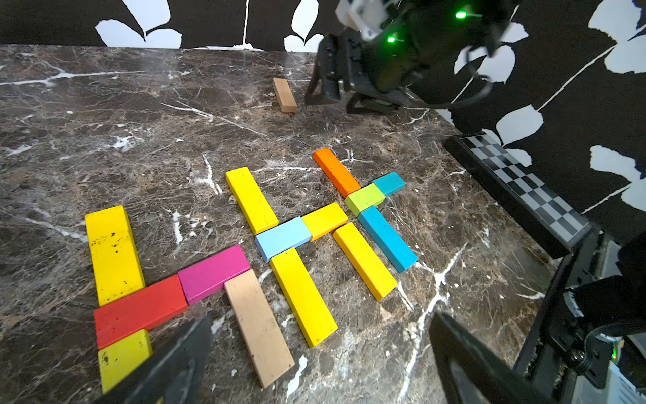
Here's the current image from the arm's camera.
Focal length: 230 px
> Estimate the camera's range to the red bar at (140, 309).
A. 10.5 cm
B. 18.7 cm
B
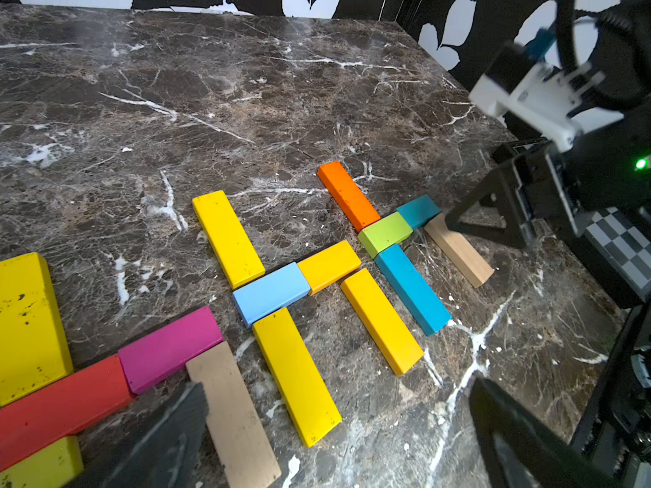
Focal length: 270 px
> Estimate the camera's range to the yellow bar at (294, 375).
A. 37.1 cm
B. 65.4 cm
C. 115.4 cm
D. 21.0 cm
D
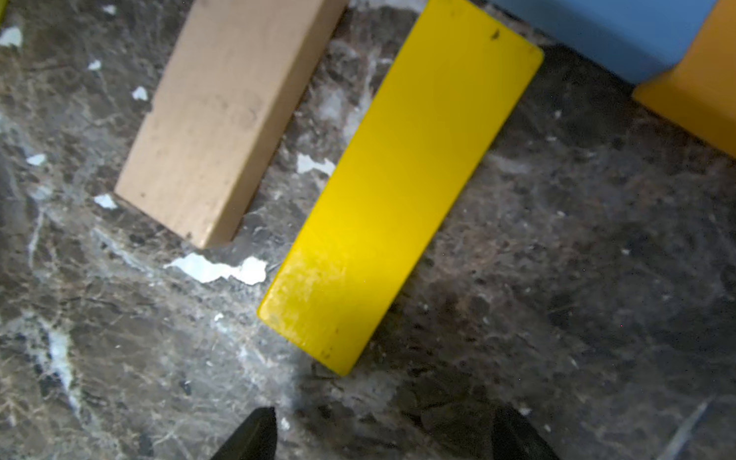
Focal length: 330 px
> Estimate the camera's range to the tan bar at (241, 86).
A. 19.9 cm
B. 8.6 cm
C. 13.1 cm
B
